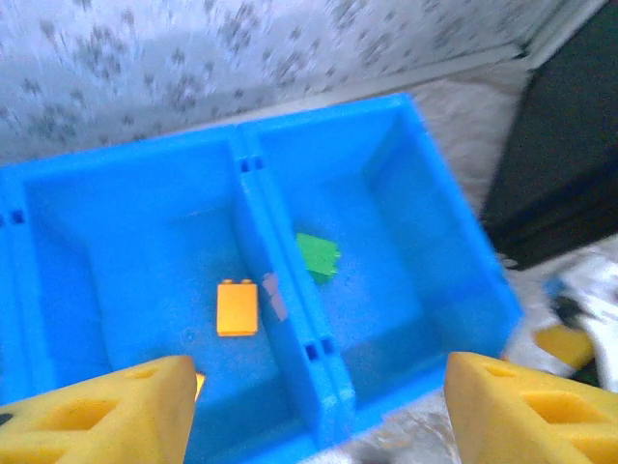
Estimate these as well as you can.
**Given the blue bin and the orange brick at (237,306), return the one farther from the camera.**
blue bin

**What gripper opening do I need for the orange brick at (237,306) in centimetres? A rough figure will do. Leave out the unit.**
3

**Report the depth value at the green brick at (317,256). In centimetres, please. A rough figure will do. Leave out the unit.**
34

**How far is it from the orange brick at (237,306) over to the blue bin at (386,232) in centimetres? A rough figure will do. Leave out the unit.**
17

